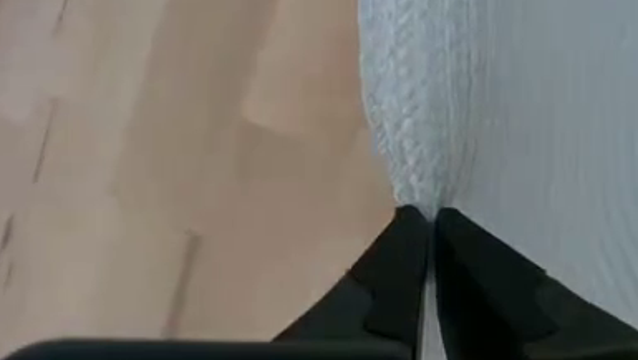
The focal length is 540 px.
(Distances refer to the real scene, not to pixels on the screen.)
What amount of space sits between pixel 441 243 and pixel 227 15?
139 mm

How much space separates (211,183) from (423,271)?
5.42 inches

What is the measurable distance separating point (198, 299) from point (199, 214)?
0.103 ft

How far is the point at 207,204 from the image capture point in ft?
0.672

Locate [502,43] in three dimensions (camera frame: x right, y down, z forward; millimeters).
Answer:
(58, -43, 161)

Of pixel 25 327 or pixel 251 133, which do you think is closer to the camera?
pixel 251 133

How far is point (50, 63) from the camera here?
0.220 m

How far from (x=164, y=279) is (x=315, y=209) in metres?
0.065

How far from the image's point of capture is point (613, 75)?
15.4 centimetres

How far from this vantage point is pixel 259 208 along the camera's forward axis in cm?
19.9

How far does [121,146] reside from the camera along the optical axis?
0.701 ft

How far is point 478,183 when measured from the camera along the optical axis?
6.55 inches

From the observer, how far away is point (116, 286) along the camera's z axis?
0.219 meters

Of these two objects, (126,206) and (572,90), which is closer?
(572,90)

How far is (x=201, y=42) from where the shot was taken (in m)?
0.201

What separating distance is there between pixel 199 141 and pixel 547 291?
15.7 centimetres

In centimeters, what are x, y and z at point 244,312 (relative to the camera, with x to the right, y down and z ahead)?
(-2.6, 4.8, 20.4)

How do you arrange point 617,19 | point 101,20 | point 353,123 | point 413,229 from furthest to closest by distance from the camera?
point 101,20, point 353,123, point 617,19, point 413,229

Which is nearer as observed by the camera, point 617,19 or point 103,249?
point 617,19

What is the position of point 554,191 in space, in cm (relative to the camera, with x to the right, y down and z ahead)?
(7.4, 0.4, 16.2)

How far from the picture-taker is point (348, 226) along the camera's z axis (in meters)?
0.190

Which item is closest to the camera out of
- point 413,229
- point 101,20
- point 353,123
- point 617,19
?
point 413,229

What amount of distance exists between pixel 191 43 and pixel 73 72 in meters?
0.051
